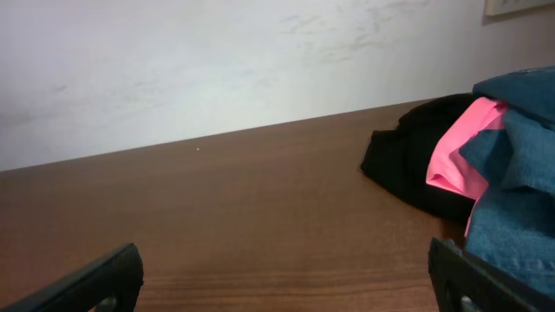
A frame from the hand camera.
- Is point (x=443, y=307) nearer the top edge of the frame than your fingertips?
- No.
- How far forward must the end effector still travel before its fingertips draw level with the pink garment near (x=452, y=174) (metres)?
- 0.189 m ahead.
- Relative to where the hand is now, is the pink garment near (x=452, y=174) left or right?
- Easy: right.
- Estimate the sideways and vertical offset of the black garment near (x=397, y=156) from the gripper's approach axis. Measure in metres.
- You'd move 0.160 m right and 0.085 m down.
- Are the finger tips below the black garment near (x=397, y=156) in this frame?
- Yes.
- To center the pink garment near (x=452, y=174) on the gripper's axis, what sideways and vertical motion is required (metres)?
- The gripper should go 0.186 m right and 0.070 m down.
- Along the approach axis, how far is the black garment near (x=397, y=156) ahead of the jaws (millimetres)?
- Around 267 mm to go.
